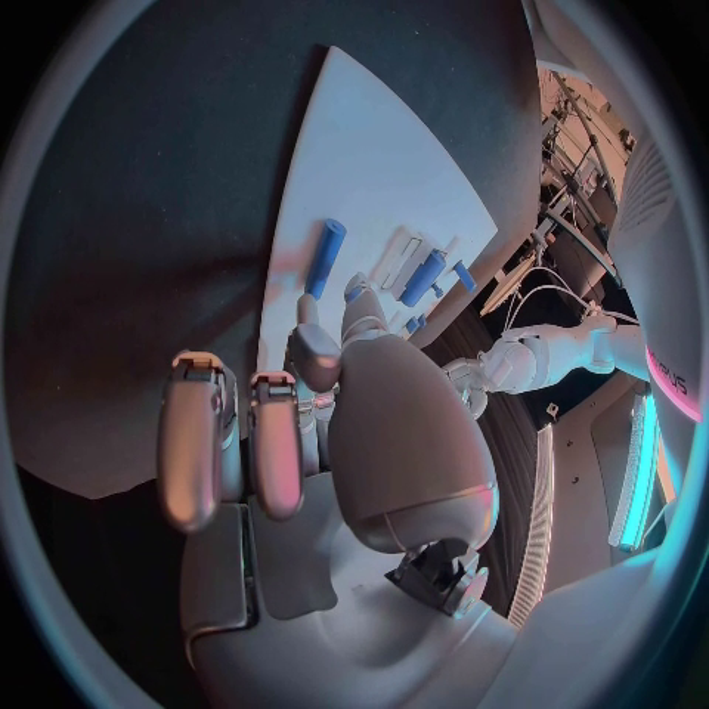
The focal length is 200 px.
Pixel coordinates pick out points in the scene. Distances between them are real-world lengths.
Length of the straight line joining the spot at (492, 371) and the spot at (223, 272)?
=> Straight-line distance, the spot at (492, 371) to the spot at (223, 272): 0.434 m.
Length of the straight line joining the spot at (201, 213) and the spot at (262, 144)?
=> Straight-line distance, the spot at (201, 213) to the spot at (262, 144): 0.040 m.
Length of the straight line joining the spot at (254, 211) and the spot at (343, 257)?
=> Straight-line distance, the spot at (254, 211) to the spot at (343, 257): 0.076 m.
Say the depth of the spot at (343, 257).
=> From the lens, the spot at (343, 257) is about 0.150 m away.
